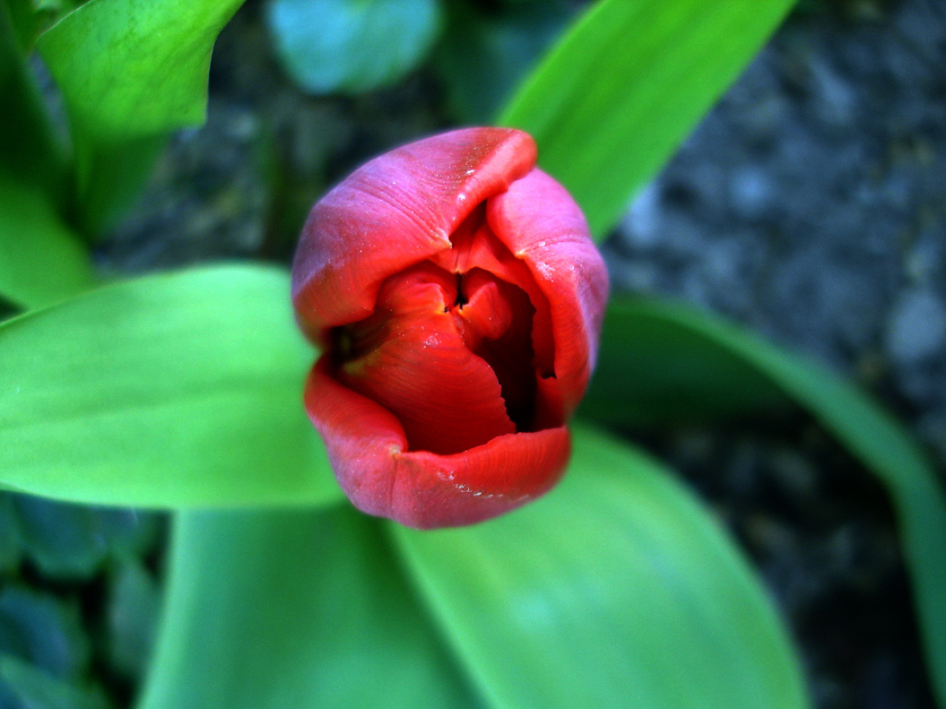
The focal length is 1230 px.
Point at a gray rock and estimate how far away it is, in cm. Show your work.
Pixel: (918, 327)
Endpoints: (899, 363), (936, 293)
Size in the image = sqrt((936 - 899)^2 + (363 - 293)^2) = 79 px
Actual size ≈ 1.7 cm
Depth = focal length * actual size / size in the image = 1230 * 1.7 / 79 = 26.5 cm
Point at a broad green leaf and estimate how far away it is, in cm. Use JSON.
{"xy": [899, 475], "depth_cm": 21.5}
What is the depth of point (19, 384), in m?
0.159
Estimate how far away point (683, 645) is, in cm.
21.2
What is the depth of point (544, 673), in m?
0.204
